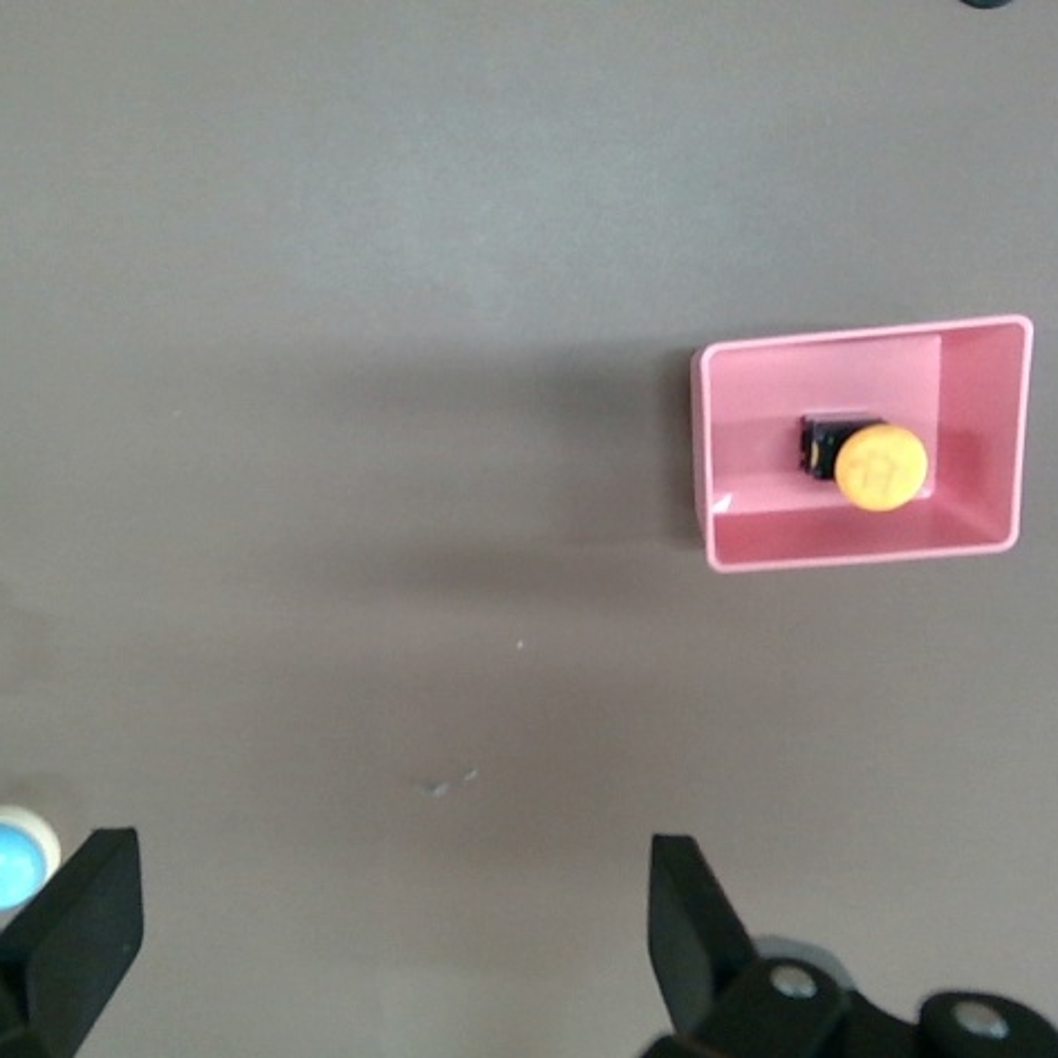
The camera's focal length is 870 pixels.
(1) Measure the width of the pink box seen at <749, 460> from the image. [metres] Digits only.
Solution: 0.148
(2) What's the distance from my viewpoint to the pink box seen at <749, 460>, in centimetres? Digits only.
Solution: 47.3
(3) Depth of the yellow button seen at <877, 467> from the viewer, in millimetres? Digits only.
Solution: 389
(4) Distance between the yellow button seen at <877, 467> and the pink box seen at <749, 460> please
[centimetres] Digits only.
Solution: 9.0
